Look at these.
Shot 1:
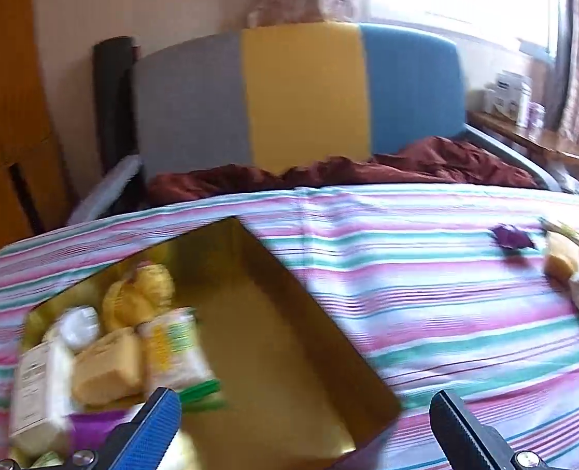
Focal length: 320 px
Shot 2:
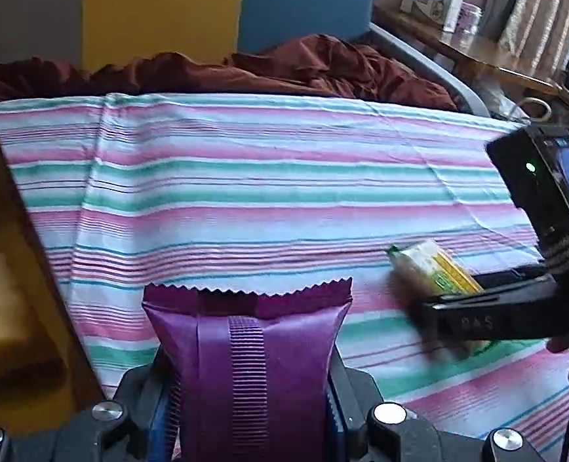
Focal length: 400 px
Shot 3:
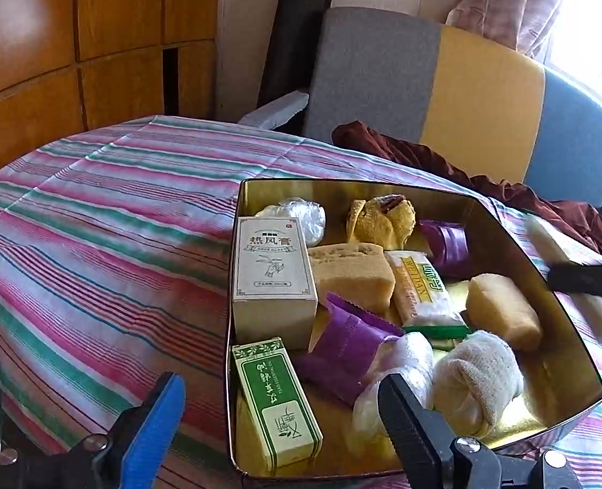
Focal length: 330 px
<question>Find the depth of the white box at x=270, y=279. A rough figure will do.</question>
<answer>21 cm</answer>
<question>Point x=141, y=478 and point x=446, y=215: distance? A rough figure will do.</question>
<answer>40 cm</answer>
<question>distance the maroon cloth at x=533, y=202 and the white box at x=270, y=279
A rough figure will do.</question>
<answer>55 cm</answer>
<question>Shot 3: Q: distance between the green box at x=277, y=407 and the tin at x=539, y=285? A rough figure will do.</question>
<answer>27 cm</answer>
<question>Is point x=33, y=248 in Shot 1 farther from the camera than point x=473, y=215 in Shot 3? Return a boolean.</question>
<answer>True</answer>
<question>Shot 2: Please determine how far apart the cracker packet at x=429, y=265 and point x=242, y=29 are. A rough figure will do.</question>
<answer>84 cm</answer>
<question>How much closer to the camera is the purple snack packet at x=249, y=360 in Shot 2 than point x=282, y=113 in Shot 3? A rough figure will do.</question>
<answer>73 cm</answer>
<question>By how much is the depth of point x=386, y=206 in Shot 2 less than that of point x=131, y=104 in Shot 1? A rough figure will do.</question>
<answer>64 cm</answer>
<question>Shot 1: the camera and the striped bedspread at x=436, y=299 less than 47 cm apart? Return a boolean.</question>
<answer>True</answer>
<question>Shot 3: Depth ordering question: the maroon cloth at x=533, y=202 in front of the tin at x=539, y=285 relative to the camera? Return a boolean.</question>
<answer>False</answer>
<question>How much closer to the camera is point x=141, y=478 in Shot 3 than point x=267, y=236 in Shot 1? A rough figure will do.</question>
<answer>35 cm</answer>
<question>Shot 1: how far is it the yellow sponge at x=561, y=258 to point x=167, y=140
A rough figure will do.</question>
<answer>106 cm</answer>
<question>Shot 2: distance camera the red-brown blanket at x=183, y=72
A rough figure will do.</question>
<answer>46 cm</answer>
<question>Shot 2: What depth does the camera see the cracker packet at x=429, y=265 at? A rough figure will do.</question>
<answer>29 cm</answer>
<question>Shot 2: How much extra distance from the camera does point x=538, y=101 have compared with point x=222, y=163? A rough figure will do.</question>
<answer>63 cm</answer>
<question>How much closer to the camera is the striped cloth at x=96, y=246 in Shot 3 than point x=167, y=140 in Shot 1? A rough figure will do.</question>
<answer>68 cm</answer>
